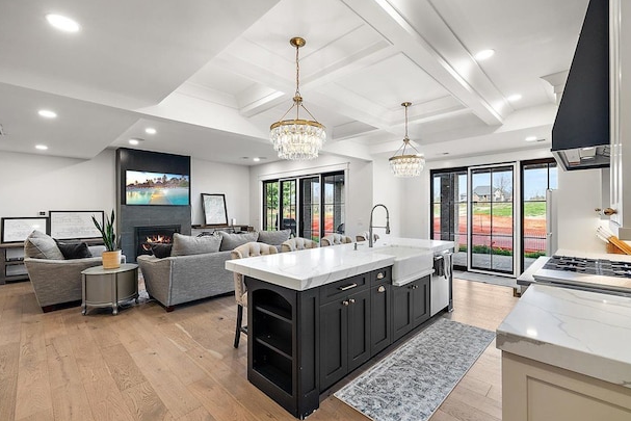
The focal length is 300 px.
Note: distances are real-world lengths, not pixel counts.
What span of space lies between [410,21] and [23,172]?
752 cm

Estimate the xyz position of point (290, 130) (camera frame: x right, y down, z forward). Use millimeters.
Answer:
(-234, -754, 2858)

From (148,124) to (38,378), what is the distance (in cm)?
362

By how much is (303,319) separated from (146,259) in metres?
3.35

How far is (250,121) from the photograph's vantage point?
14.2 feet

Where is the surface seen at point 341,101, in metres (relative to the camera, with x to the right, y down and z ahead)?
(0.33, -1.36, 3.78)

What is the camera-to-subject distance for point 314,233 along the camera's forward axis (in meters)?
7.77

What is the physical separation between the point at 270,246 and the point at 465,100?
8.81 feet

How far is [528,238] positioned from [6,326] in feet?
25.6

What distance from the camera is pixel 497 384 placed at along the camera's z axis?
2.29 m

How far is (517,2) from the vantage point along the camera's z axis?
2.10 metres

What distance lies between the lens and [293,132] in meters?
2.86

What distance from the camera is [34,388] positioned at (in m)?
2.28

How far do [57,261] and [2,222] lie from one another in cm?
308

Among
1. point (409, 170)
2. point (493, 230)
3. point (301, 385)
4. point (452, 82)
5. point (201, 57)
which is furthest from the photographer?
point (493, 230)

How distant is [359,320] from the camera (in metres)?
2.35

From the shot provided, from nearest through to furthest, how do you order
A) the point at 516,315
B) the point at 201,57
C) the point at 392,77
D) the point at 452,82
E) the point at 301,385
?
the point at 516,315 → the point at 301,385 → the point at 201,57 → the point at 452,82 → the point at 392,77

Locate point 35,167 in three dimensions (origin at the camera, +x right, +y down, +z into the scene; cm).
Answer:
(-559, -85, 613)

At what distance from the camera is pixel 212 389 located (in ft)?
7.39

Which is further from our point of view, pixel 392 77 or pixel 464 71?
pixel 392 77

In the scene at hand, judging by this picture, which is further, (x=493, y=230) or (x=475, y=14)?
(x=493, y=230)

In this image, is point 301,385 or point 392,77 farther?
point 392,77

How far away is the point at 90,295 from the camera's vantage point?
12.6ft
